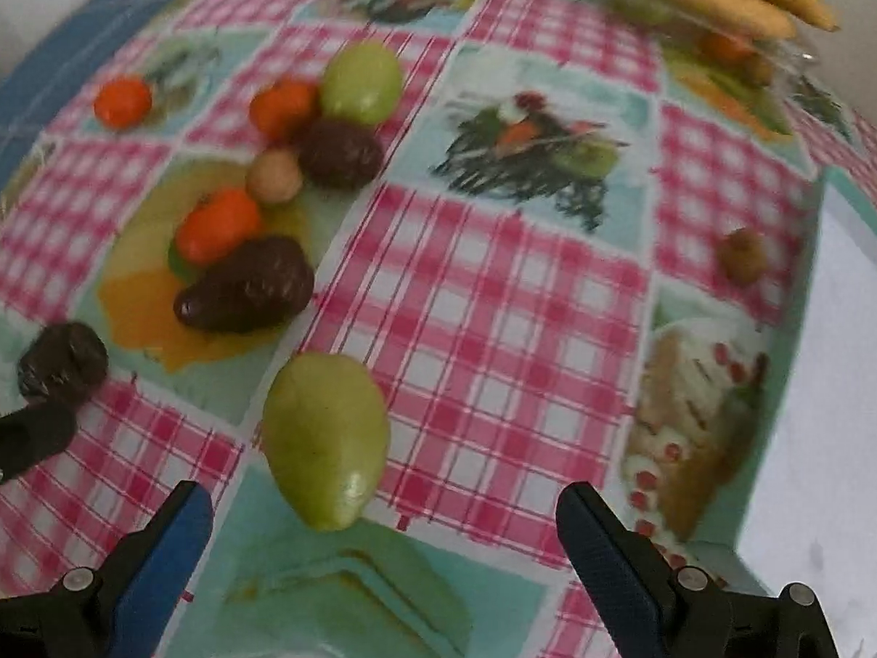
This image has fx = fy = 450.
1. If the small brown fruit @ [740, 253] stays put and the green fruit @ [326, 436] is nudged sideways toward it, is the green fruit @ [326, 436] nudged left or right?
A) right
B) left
A) right
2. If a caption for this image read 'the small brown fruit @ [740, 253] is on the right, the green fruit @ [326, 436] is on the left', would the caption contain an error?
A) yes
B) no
B) no
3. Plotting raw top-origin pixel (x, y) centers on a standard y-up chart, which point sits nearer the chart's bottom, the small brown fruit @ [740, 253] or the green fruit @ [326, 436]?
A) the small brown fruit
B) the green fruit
A) the small brown fruit
